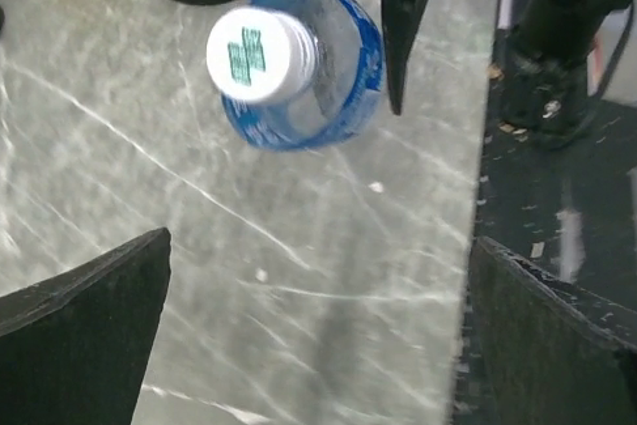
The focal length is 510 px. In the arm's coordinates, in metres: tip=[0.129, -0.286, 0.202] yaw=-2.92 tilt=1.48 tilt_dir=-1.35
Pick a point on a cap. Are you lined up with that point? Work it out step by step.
Cap: at (259, 55)
Spot straight below the gripper: (326, 392)
Offset right in the image ≈ -0.020 m
Offset up in the image ≈ 0.054 m
Image right, in the arm's axes = (cos(yaw), sin(yaw)) = (cos(-2.92), sin(-2.92)) = (-0.976, -0.220)
Image up, in the arm's axes = (-sin(yaw), cos(yaw)) = (0.220, -0.976)
Move = offset right × image right + offset up × image up = -0.020 × (-0.976, -0.220) + 0.054 × (0.220, -0.976) = (0.031, -0.048) m
Goal = tip + move = (0.129, -0.286) + (0.031, -0.048) = (0.160, -0.334) m
Distance to move = √(0.031² + (-0.048)²) = 0.057 m
Lined up (within 0.02 m)? 0.057 ≥ 0.02, so no
